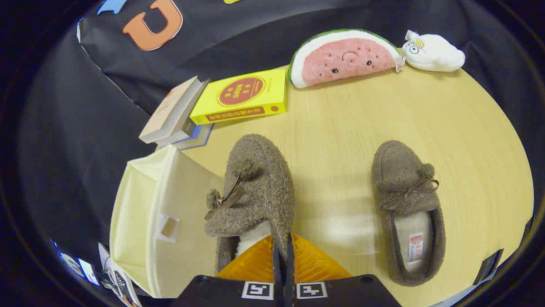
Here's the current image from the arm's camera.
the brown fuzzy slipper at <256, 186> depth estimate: 0.145 m
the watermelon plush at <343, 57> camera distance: 0.339 m
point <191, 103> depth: 0.504 m
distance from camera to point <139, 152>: 0.835 m
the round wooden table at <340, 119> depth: 0.345 m
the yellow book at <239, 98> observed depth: 0.431 m
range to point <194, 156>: 0.446 m
